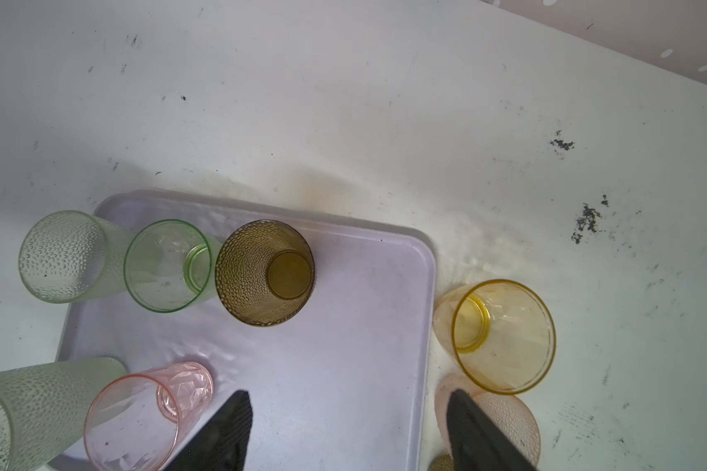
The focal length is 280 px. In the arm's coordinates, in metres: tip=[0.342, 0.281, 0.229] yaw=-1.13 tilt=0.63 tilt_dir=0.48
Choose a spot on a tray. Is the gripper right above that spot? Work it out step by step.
Tray: pixel (331, 371)
Going straight down, the gripper lands at: (353, 327)
Error right in the picture ~ -0.024 m
Error up in the picture ~ -0.044 m
Picture right, in the arm's axes = (cos(yaw), sin(yaw)) = (cos(-1.13), sin(-1.13)) = (0.427, -0.904)
Picture up, in the arm's axes = (-sin(yaw), cos(yaw)) = (0.904, 0.427)
Move = error right * picture right + error up * picture up = -0.024 * (0.427, -0.904) + (-0.044) * (0.904, 0.427) = (-0.050, 0.003) m
New position = tip + move = (0.342, 0.281) + (-0.050, 0.003) = (0.292, 0.284) m
Length of the move = sqrt((-0.050)**2 + 0.003**2) = 0.050 m
Lined up (within 0.02 m)? 0.050 >= 0.02, so no
